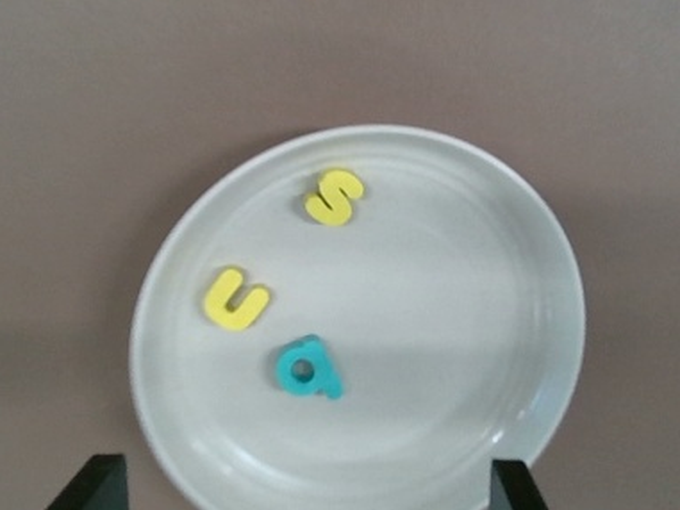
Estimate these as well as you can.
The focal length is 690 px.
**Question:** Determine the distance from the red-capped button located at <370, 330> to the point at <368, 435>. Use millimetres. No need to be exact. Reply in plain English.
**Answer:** I can't tell, because I don't see any red-capped button.

**Question:** Based on this photo, what's the distance between the point at <336, 22> and the point at <131, 61> in millimetres? No need to be exact. Reply in plain English.
**Answer:** Roughly 85 millimetres in a straight line.

**Question:** How far away from the viewer does the beige plate located at <534, 387> sit in millimetres? No need to be exact. Reply in plain English.
**Answer:** The beige plate located at <534, 387> sits about 329 millimetres away.

**Question:** How far from the camera would you say the point at <561, 444> is in millimetres? No need to be exact. Reply in plain English.
**Answer:** Its depth is about 355 millimetres.

